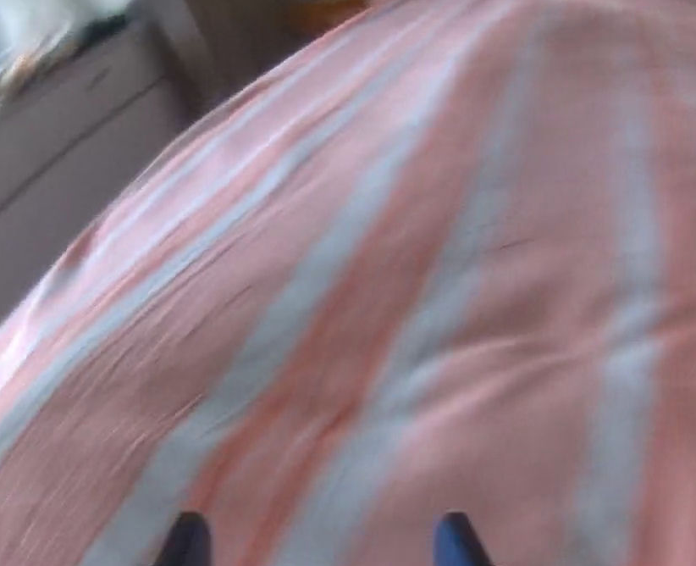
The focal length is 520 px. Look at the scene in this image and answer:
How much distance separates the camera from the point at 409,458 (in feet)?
0.717

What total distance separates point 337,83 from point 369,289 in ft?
1.416

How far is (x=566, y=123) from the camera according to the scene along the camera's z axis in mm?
417

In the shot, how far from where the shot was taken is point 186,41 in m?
1.414

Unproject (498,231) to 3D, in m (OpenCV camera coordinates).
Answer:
(0.094, -0.035, 0.321)

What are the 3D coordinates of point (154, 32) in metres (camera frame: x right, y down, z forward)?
(-0.559, -0.792, 1.399)

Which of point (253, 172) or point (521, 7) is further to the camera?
point (521, 7)

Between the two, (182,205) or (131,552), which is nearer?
(131,552)

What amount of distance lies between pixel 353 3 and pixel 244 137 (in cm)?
113.8

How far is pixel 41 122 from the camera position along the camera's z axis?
115.9 centimetres

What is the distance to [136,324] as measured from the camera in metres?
0.315

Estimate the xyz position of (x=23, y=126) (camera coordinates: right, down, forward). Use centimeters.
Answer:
(-80.0, -44.2, 111.4)

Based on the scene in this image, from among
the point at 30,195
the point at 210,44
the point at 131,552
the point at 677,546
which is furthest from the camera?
the point at 210,44

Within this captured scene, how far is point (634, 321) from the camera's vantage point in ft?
0.834

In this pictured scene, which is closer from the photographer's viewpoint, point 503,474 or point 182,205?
point 503,474

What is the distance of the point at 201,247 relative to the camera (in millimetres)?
384

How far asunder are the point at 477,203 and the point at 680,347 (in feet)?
0.534

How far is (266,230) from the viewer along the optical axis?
0.378 meters

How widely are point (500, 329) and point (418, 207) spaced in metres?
0.120

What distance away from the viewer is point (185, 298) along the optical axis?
328mm

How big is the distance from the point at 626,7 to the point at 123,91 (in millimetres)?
1276

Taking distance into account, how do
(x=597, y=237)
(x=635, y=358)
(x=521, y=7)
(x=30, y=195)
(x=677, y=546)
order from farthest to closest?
(x=30, y=195) → (x=521, y=7) → (x=597, y=237) → (x=635, y=358) → (x=677, y=546)

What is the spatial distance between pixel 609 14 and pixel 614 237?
0.632 meters
